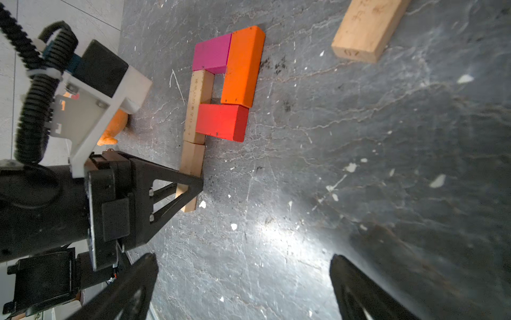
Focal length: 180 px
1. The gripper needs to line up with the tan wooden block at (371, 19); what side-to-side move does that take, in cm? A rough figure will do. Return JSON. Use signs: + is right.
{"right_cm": 7}
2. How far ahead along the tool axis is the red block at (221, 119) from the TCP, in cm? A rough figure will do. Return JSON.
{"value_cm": 11}
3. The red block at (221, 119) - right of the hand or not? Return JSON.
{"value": false}
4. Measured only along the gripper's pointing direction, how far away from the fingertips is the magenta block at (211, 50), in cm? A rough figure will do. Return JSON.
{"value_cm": 15}
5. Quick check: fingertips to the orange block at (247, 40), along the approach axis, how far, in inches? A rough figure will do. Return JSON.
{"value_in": 5}
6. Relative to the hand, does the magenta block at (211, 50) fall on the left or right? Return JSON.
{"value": "left"}
